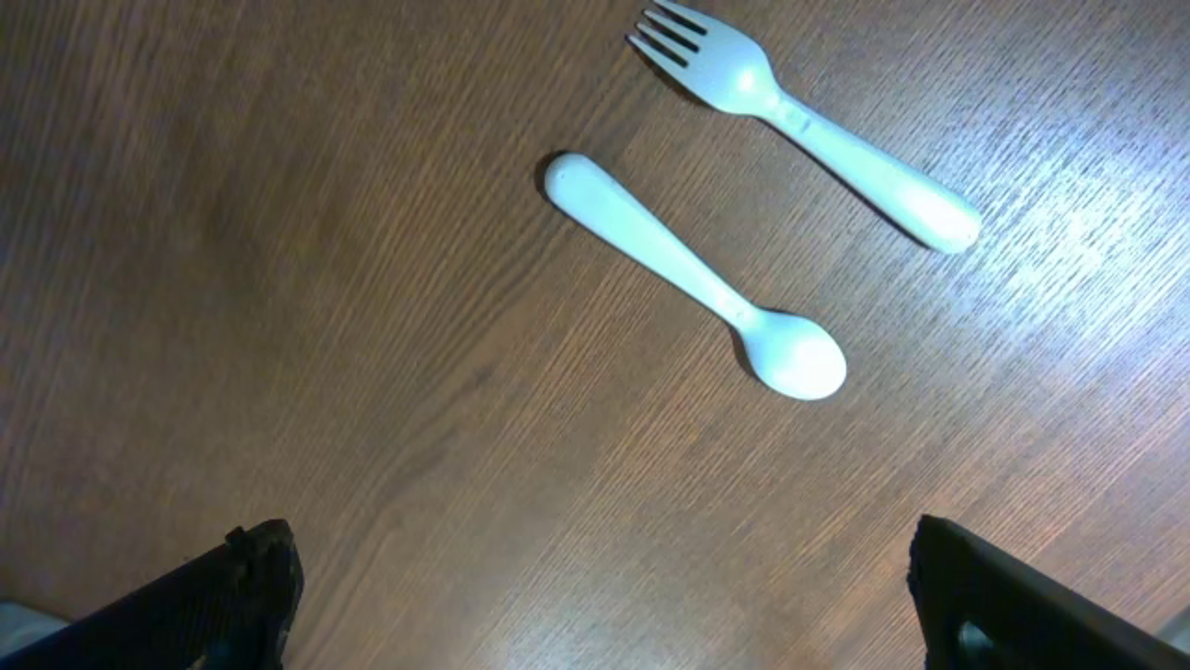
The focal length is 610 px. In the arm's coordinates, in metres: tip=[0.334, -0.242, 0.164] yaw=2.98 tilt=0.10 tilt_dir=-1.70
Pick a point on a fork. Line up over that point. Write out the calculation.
Fork: at (716, 62)
Going straight down, the gripper lands at: (593, 282)
Error right in the image ≈ 0.044 m
Error up in the image ≈ 0.086 m
Image right, in the arm's axes = (cos(yaw), sin(yaw)) = (cos(2.98), sin(2.98)) = (-0.987, 0.161)
Image up, in the arm's axes = (-sin(yaw), cos(yaw)) = (-0.161, -0.987)
Move = error right × image right + error up × image up = 0.044 × (-0.987, 0.161) + 0.086 × (-0.161, -0.987) = (-0.057, -0.078) m
Goal = tip + move = (0.334, -0.242) + (-0.057, -0.078) = (0.277, -0.320) m
Distance to move = √((-0.057)² + (-0.078)²) = 0.097 m
Lined up before the move (within 0.02 m)? 0.097 ≥ 0.02, so no
